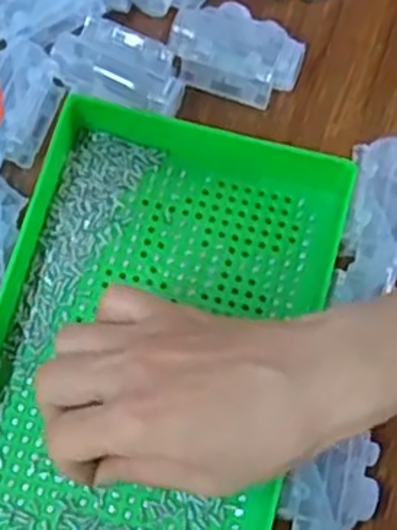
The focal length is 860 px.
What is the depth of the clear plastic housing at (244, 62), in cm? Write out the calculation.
Opposite edges: (171, 25), (300, 70)
True span ~ 7.4 cm
Apparent span = sqrt((300 - 171)**2 + (70 - 25)**2) = 137 px
Distance from the camera = focal length * true span / apparent span = 860 * 7.4 / 137 = 46.5 cm
